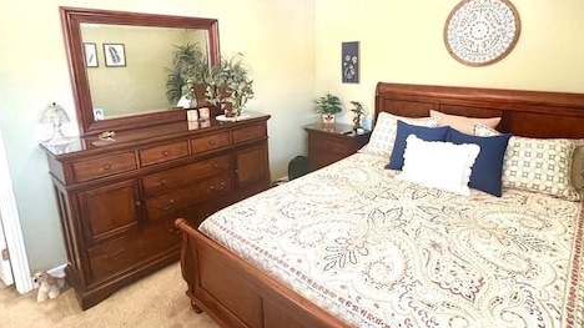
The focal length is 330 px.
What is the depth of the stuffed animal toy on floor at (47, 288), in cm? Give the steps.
Edges: (33, 282), (64, 282)
True size ≈ 21.0 cm
Size in the image = 64 - 33 = 31 px
Distance = focal length × true size / size in the image = 330 × 21.0 / 31 = 223.5 cm
